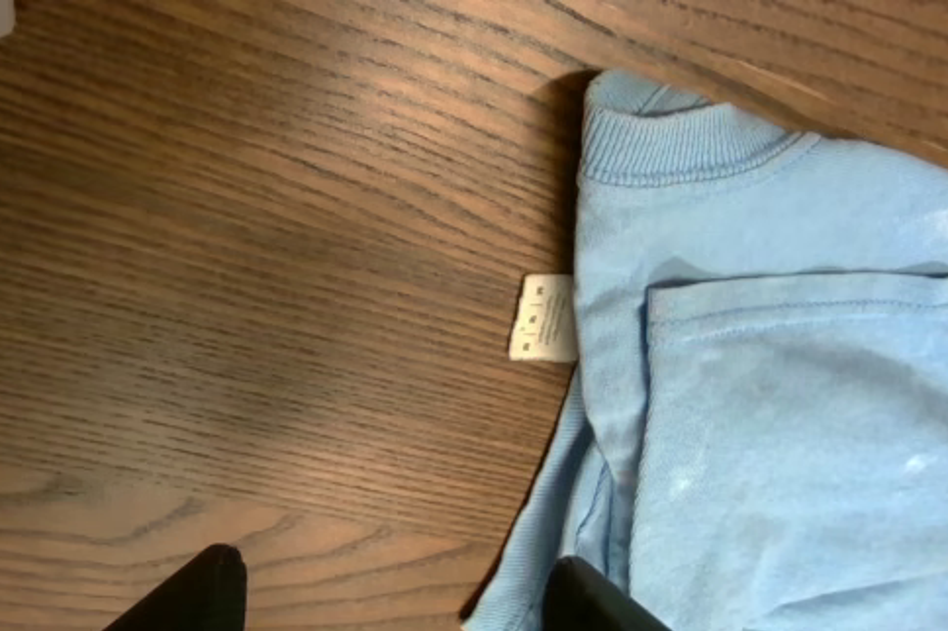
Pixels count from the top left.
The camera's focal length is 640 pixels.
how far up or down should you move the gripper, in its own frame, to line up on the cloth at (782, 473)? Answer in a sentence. Shift 1.9 inches down.
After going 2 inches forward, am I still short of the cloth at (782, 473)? Yes
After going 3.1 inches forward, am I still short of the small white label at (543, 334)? Yes
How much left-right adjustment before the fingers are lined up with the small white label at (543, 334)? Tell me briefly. 1.7 inches right.
